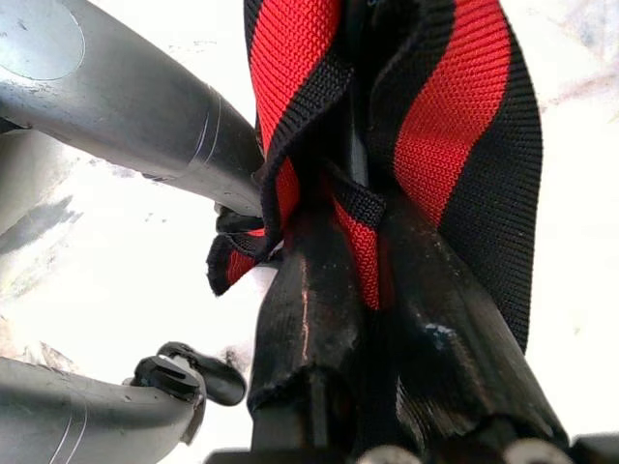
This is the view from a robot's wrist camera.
Between pixel 275,181 and pixel 103,90, the more distant from the lens is pixel 103,90.
Pixel 83,41 lies at roughly 21.5 cm from the camera.
Of pixel 369,245 and pixel 111,66, the camera is closer to pixel 369,245.
The distance from the camera to pixel 489,60 comes out to 6.9 cm.
The actual distance between pixel 275,181 and pixel 83,41 is close to 20.5 cm.
From where the picture was taken, pixel 371,287 is about 6.7 cm away.
